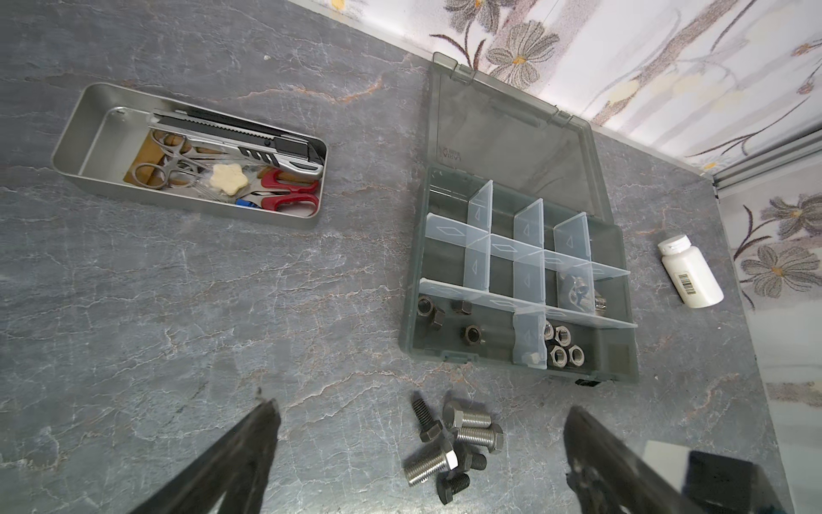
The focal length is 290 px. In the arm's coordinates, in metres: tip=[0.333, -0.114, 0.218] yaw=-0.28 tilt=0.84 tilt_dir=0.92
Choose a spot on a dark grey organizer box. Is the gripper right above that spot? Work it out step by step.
Dark grey organizer box: pixel (523, 175)
Where the gripper would land: (339, 373)
Offset right in the picture ≈ 0.244 m
Offset up in the picture ≈ 0.248 m
Picture right, in the arm's axes = (cos(yaw), sin(yaw)) = (cos(-0.28), sin(-0.28)) = (0.961, -0.276)
Picture up, in the arm's axes = (-sin(yaw), cos(yaw)) = (0.276, 0.961)
Move = offset right × picture right + offset up × picture up = 0.244 × (0.961, -0.276) + 0.248 × (0.276, 0.961) = (0.303, 0.171) m
Goal = tip + move = (0.333, -0.114) + (0.303, 0.171) = (0.636, 0.057) m
Distance to move = √(0.303² + 0.171²) = 0.348 m
Lined up (within 0.02 m)? 0.348 ≥ 0.02, so no
